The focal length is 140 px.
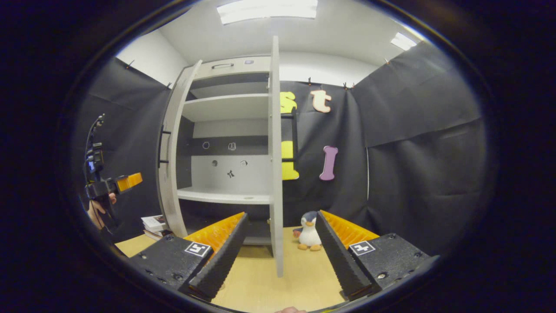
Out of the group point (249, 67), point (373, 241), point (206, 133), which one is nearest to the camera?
point (373, 241)

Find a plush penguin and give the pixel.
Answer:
(309, 231)

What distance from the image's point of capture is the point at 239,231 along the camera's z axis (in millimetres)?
110

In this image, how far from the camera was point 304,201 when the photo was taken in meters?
1.046

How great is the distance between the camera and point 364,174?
100.5cm

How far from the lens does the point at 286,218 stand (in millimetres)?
1039

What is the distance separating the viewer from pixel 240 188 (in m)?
0.801

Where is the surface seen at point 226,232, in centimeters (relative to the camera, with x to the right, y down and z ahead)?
(-4.6, 7.3, 10.2)

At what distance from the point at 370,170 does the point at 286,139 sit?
2.466 ft

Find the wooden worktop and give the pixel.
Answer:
(299, 274)

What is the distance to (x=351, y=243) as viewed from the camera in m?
0.077

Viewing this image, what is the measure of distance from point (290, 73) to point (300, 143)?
2.847ft

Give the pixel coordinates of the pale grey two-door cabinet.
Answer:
(225,130)

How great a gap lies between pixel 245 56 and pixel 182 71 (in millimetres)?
352

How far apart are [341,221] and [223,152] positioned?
797 millimetres

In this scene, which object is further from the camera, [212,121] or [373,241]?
[212,121]

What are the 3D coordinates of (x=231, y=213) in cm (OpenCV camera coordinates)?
(-31.5, 40.4, 82.0)

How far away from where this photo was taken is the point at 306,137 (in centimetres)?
104.5

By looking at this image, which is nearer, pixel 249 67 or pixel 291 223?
pixel 249 67

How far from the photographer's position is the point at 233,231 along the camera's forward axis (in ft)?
0.341
